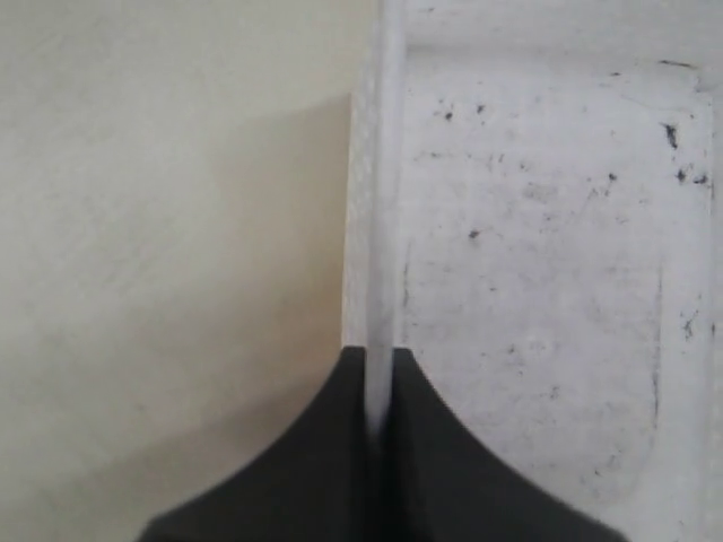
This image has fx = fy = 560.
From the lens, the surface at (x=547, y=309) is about 0.198 meters away.
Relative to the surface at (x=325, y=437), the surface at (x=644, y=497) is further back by 0.122 meters.
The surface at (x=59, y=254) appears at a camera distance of 0.173 meters.
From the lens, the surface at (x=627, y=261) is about 0.203 meters away.
